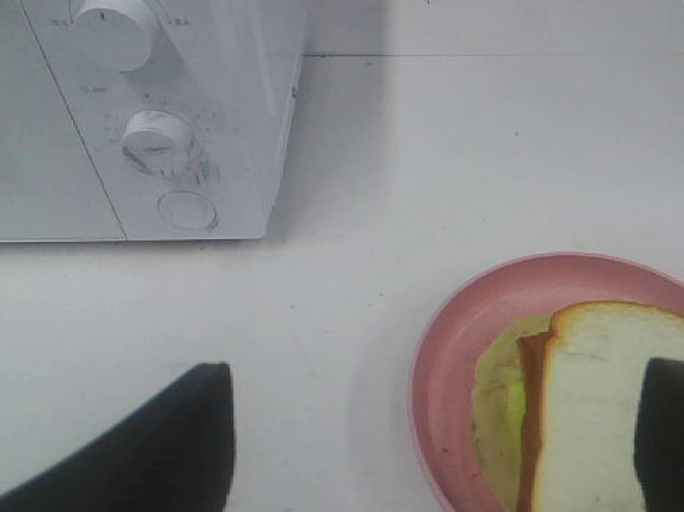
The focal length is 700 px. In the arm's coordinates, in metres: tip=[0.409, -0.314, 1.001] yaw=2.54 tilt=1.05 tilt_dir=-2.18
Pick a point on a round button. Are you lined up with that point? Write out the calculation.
Round button: at (116, 24)
Where the gripper would land if lowered vertically: below the picture
Gap right in the picture ~ -0.148 m
Gap up in the picture ~ 0.240 m
Picture right, in the arm's axes = (cos(yaw), sin(yaw)) = (cos(2.54), sin(2.54)) = (-0.824, 0.566)
Picture up, in the arm's axes = (-sin(yaw), cos(yaw)) = (-0.566, -0.824)
Move = gap right * picture right + gap up * picture up = -0.148 * (-0.824, 0.566) + 0.240 * (-0.566, -0.824) = (-0.014, -0.282) m
Goal = tip + move = (0.409, -0.314) + (-0.014, -0.282) = (0.395, -0.596) m
Length of the move = sqrt((-0.014)**2 + (-0.282)**2) = 0.282 m
Lined up (within 0.02 m)? 0.282 >= 0.02, so no
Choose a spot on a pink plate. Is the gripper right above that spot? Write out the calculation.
Pink plate: at (535, 284)
Where the gripper would land if lowered vertically: below the picture
Gap right in the picture ~ 0.078 m
Gap up in the picture ~ 0.208 m
Picture right, in the arm's axes = (cos(yaw), sin(yaw)) = (cos(2.54), sin(2.54)) = (-0.824, 0.566)
Picture up, in the arm's axes = (-sin(yaw), cos(yaw)) = (-0.566, -0.824)
Move = gap right * picture right + gap up * picture up = 0.078 * (-0.824, 0.566) + 0.208 * (-0.566, -0.824) = (-0.182, -0.127) m
Goal = tip + move = (0.409, -0.314) + (-0.182, -0.127) = (0.227, -0.441) m
Length of the move = sqrt((-0.182)**2 + (-0.127)**2) = 0.222 m
Lined up (within 0.02 m)? 0.222 >= 0.02, so no
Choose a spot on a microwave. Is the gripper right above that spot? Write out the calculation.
Microwave: at (147, 38)
Where the gripper would land if lowered vertically: below the picture
Gap right in the picture ~ -0.136 m
Gap up in the picture ~ 0.240 m
Picture right, in the arm's axes = (cos(yaw), sin(yaw)) = (cos(2.54), sin(2.54)) = (-0.824, 0.566)
Picture up, in the arm's axes = (-sin(yaw), cos(yaw)) = (-0.566, -0.824)
Move = gap right * picture right + gap up * picture up = -0.136 * (-0.824, 0.566) + 0.240 * (-0.566, -0.824) = (-0.024, -0.275) m
Goal = tip + move = (0.409, -0.314) + (-0.024, -0.275) = (0.385, -0.589) m
Length of the move = sqrt((-0.024)**2 + (-0.275)**2) = 0.276 m
Lined up (within 0.02 m)? 0.276 >= 0.02, so no
